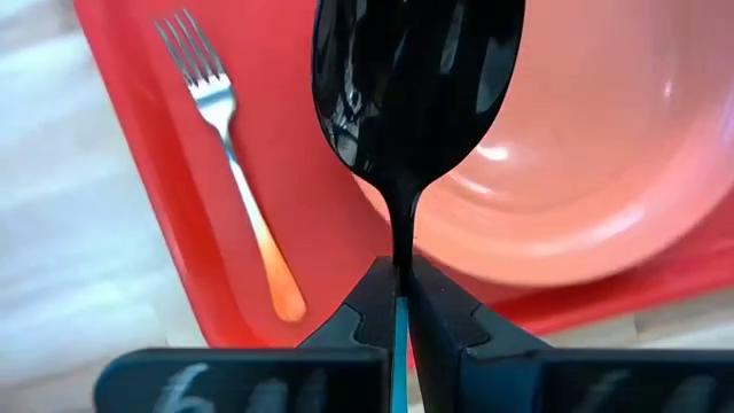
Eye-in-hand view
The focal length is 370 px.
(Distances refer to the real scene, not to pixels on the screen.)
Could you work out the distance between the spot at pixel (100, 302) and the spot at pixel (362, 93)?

approx 10.7 inches

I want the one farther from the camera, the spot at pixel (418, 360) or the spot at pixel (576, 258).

I think the spot at pixel (576, 258).

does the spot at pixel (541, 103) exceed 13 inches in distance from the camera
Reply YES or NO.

NO

